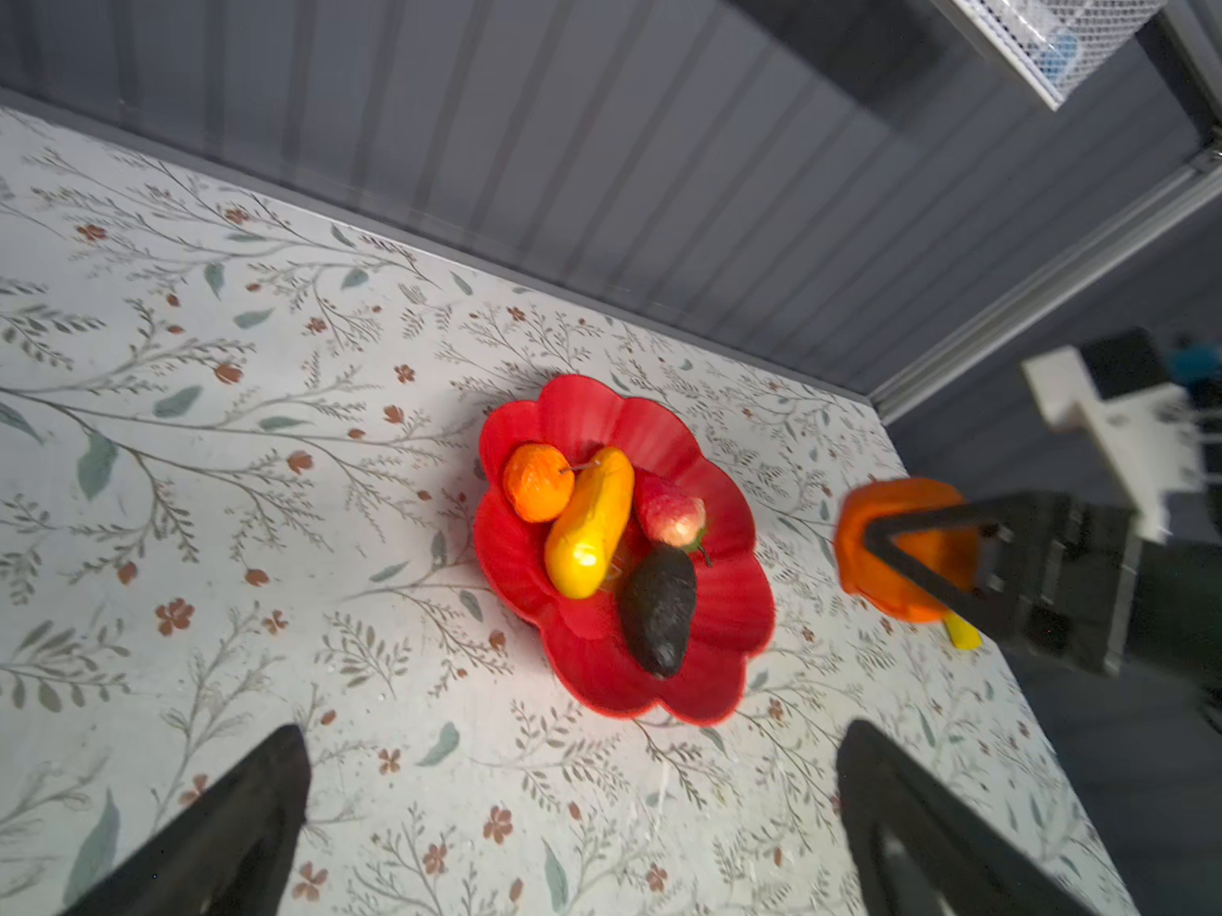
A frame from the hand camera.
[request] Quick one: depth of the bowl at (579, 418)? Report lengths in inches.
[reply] about 17.6in
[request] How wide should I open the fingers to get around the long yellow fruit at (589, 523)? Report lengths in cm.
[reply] about 4.4cm
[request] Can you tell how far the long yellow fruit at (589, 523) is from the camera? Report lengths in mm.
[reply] about 367mm
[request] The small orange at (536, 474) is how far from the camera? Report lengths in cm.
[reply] about 36.7cm
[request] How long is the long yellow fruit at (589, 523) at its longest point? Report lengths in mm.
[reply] about 113mm
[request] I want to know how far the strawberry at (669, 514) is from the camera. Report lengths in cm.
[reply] about 41.0cm
